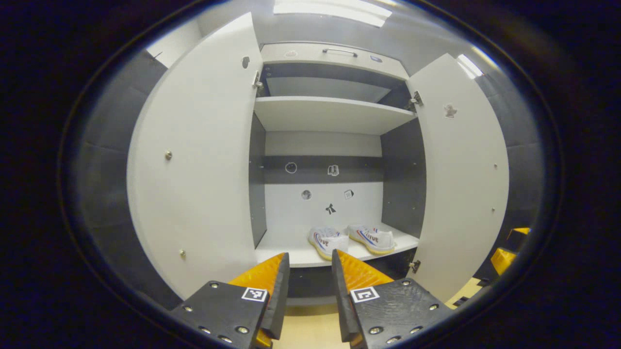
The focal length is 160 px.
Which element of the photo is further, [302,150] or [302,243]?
[302,150]

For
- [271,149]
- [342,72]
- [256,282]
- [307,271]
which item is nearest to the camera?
[256,282]

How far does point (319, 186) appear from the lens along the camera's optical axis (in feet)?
2.223

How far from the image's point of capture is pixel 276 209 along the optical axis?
0.660 metres

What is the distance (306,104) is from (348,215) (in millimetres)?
554

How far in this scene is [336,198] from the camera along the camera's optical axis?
681 mm

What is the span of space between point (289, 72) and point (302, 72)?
0.045m

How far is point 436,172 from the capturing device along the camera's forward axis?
33.9 centimetres

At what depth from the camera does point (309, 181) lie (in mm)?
675

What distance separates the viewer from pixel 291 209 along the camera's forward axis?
2.182 ft

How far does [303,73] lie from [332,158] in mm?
426

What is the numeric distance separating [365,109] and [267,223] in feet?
2.112

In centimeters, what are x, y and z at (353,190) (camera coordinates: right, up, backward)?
(20.2, -6.8, -68.7)

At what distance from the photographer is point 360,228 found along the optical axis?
1.588ft

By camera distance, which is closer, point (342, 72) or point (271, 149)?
point (342, 72)

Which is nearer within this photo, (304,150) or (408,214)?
(408,214)

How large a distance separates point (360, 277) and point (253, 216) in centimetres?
42.7

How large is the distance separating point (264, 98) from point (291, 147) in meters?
0.319

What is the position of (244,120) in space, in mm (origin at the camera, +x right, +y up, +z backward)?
(-148, 146, -312)

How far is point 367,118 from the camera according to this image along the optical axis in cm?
49.7

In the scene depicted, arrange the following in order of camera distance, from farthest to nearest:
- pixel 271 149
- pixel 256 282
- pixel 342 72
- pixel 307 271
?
pixel 271 149 → pixel 307 271 → pixel 342 72 → pixel 256 282

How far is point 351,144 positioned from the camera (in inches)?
27.30

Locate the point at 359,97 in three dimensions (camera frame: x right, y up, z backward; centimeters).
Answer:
(22.4, 40.5, -58.5)
